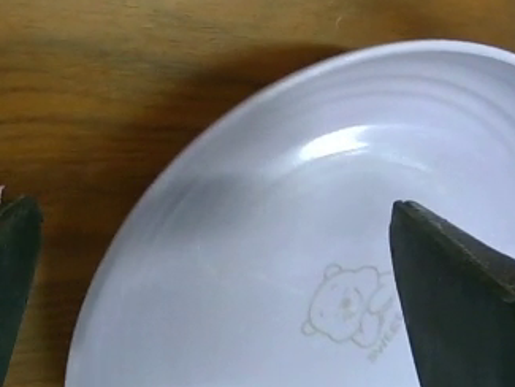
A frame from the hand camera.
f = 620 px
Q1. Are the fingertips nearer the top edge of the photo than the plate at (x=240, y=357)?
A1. Yes.

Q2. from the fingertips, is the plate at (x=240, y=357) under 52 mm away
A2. No.

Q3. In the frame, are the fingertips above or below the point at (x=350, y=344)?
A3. Above.

